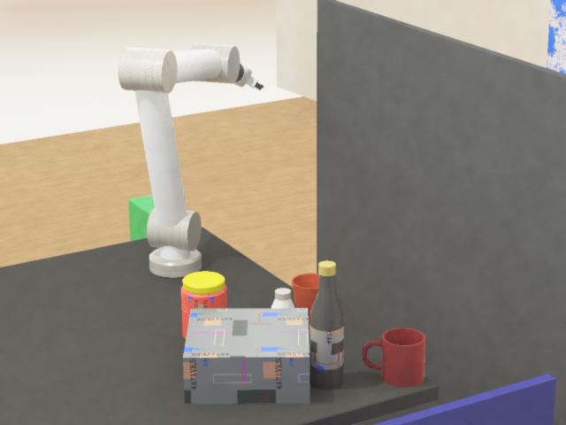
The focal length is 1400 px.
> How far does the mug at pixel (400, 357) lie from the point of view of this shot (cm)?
251
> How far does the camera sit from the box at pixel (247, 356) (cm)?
244
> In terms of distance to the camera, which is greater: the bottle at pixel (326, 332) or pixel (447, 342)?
pixel (447, 342)
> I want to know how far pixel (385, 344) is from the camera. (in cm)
252
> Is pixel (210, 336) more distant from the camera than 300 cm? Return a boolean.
False
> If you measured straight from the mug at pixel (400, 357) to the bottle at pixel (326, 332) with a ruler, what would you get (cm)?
14
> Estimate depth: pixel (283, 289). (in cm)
268
